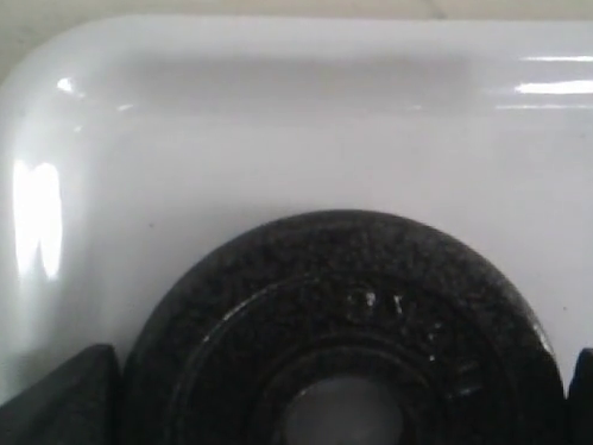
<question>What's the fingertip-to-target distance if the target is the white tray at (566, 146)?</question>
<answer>My estimate: 6.9 centimetres.</answer>
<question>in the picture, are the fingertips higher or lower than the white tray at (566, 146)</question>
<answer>The fingertips are lower in the picture.</answer>
